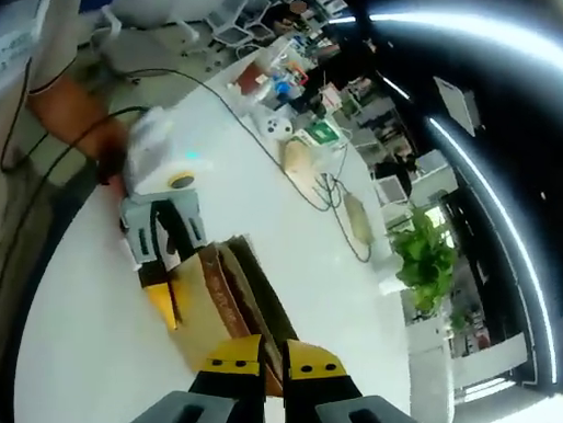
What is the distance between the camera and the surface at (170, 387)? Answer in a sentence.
The surface at (170, 387) sits 18.1cm from the camera.
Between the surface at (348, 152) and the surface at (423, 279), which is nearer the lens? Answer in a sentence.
When the surface at (423, 279) and the surface at (348, 152) are compared by distance to the camera, the closer is the surface at (423, 279).
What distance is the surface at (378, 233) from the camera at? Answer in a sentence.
In this image, the depth of the surface at (378, 233) is roughly 108.3cm.
